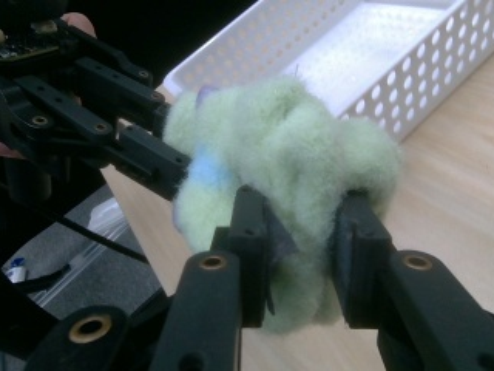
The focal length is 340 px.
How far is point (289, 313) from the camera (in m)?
0.09
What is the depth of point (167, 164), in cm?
14.4
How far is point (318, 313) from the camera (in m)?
0.09
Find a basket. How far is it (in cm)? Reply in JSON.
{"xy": [380, 54], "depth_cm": 34.9}
